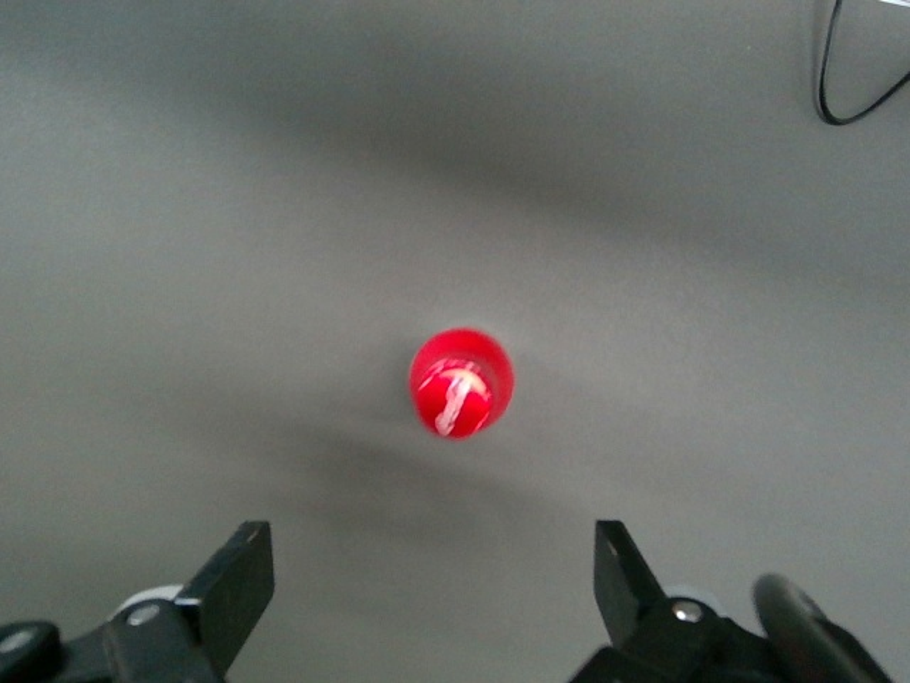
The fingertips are 0.213 m off the table.
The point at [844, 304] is 0.000 m above the table.
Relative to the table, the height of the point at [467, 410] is 0.179 m.
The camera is 0.366 m above the table.
